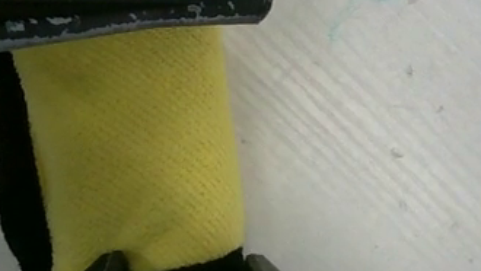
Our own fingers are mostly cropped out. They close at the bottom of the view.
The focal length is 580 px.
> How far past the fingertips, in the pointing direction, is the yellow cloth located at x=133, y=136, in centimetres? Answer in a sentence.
Looking down the gripper's axis, the fingertips are behind the yellow cloth located at x=133, y=136 by 1.8 centimetres.
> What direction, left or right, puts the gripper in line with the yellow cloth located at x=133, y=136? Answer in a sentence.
With the gripper as reference, the yellow cloth located at x=133, y=136 sits to the left.
